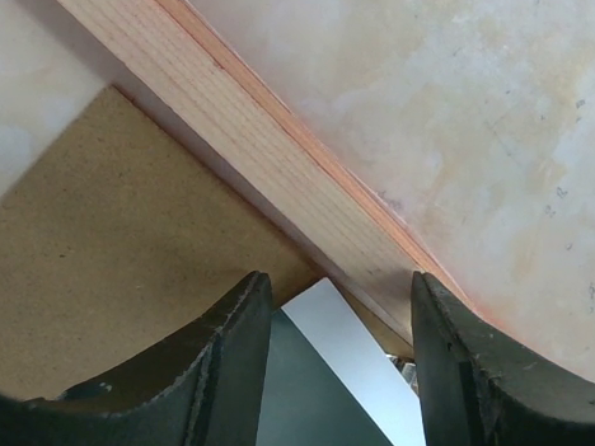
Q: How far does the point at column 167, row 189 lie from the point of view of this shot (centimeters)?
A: It's about 15.4 centimeters away.
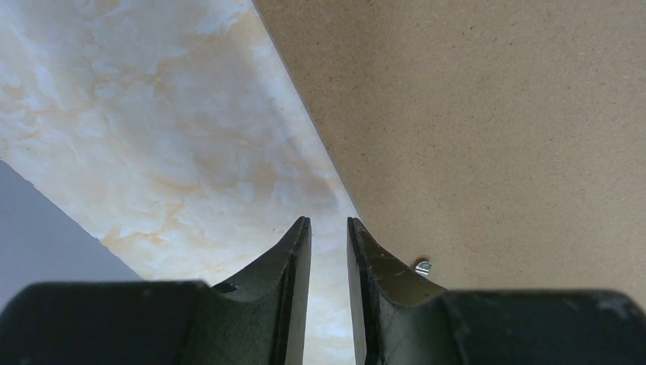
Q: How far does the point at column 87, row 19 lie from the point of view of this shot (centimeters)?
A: It's about 11.8 centimeters away.
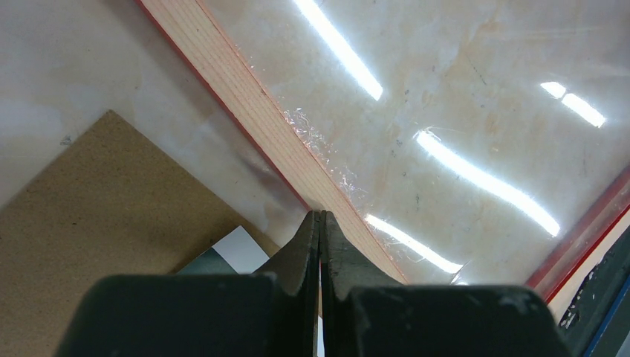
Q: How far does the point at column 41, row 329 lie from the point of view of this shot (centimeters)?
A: It's about 13.0 centimeters away.
